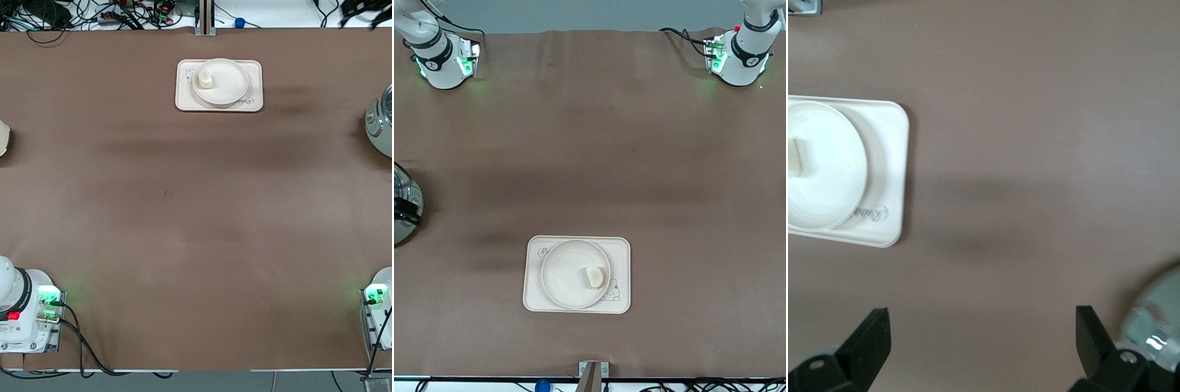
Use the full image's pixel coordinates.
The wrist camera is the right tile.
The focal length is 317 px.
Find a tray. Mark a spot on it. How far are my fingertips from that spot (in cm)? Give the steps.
Where the fingertips would meet: at (983, 312), depth ≈ 16.4 cm
Tray: at (888, 180), depth ≈ 48.3 cm
Ahead = object depth − fingertip depth = 48.3 − 16.4 = 31.9 cm
Right of the fingertips ≈ -16.5 cm
Down from the fingertips ≈ -8.6 cm
Straight-line distance = √(ahead² + right² + down²) = √(31.9² + (-16.5)² + (-8.6)²) = 36.9 cm
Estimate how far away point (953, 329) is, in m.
0.485
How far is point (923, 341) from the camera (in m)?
0.495
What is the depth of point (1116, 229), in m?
0.429
